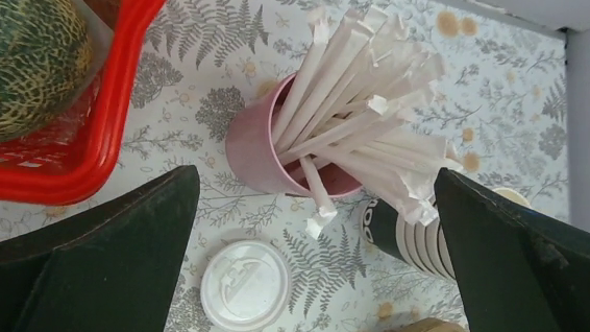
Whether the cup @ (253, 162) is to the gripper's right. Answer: No.
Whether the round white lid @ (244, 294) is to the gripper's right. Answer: No.
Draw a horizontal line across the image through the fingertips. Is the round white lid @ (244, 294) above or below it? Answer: Below.
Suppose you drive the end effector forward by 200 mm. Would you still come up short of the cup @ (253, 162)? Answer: No.
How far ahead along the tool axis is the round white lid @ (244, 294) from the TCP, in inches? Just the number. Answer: 2.2
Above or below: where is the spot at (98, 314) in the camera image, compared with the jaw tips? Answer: Below.
